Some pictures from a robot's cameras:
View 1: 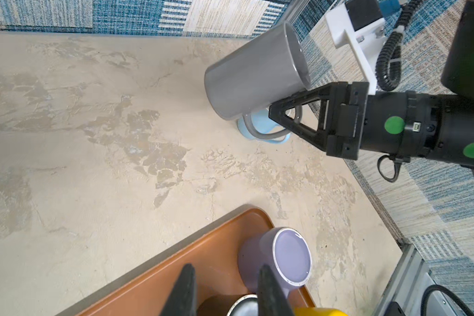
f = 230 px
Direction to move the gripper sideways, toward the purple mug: right.
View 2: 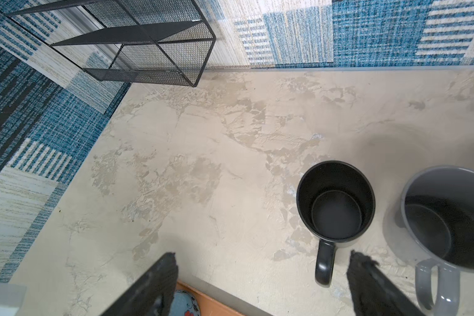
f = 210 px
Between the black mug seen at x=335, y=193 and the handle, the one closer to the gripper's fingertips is the handle.
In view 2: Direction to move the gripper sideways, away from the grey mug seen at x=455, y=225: left.
